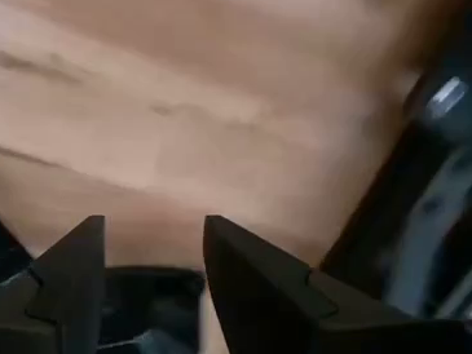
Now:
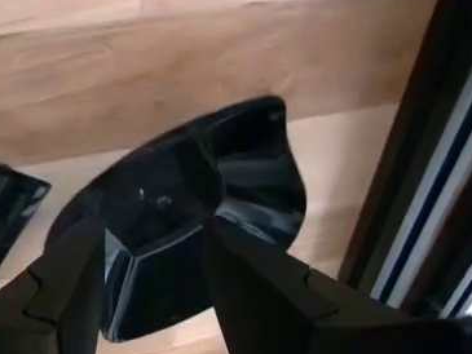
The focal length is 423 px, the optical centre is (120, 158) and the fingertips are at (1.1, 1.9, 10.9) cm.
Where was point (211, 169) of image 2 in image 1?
[146, 302]
